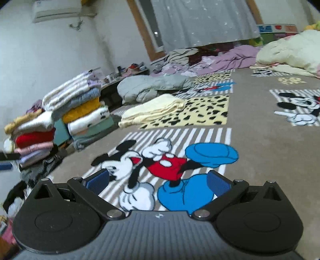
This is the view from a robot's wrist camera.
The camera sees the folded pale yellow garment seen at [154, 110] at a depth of 575 millimetres.
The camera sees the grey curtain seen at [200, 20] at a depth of 1227 millimetres.
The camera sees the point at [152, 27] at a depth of 1622 millimetres.
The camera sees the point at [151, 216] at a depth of 56 millimetres.
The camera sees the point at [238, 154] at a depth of 246 millimetres.
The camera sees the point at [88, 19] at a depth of 1747 millimetres.
